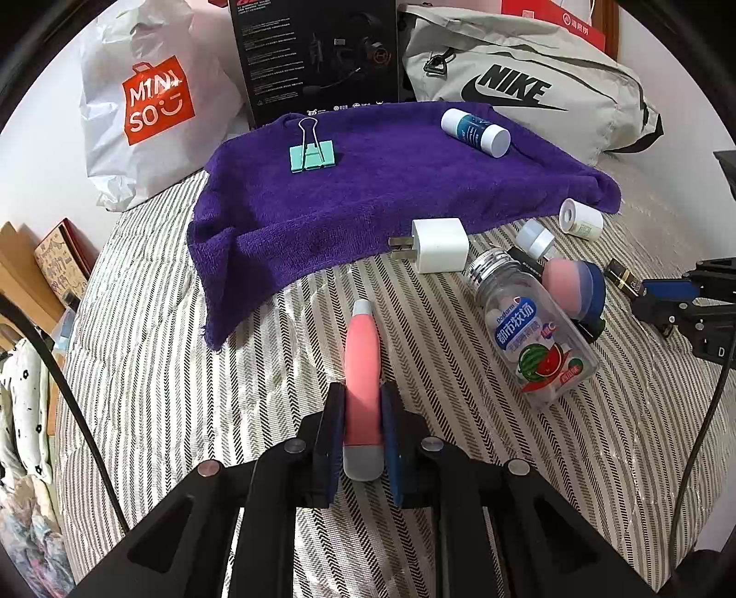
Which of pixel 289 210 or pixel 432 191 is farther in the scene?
pixel 289 210

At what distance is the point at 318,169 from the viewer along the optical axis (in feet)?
0.777

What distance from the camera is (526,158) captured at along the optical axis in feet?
0.793

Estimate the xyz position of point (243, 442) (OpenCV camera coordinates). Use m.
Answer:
(-0.058, 0.059, 0.118)

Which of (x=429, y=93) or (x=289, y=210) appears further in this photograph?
(x=429, y=93)

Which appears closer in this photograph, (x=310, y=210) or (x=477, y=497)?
(x=477, y=497)

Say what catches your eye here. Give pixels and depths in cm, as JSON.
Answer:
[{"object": "pink pen", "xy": [362, 368], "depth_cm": 12.3}, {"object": "purple towel", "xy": [368, 184], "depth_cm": 21.5}]

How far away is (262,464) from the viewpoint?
0.065 meters

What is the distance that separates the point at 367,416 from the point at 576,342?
9.4cm

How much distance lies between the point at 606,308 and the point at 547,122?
0.925ft

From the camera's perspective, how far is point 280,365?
0.459 ft

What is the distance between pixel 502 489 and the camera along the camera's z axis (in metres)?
0.059

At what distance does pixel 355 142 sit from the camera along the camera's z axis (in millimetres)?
266

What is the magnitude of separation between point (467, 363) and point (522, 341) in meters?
0.030

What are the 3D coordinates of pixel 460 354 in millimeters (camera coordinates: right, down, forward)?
(49, 18, 136)

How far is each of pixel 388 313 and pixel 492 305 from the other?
5.5 cm

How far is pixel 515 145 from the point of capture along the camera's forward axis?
24.7 centimetres

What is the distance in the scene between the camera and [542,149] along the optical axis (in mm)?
217
